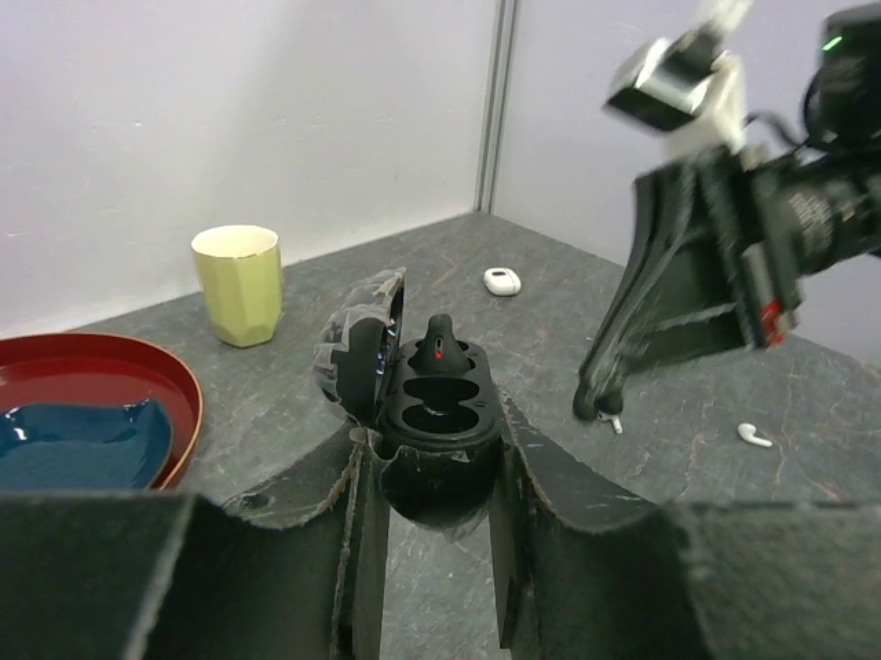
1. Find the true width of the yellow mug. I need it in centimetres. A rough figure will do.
8 cm.
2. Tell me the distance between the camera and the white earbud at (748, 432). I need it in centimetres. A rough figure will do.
52 cm.
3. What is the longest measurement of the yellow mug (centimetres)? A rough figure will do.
13 cm.
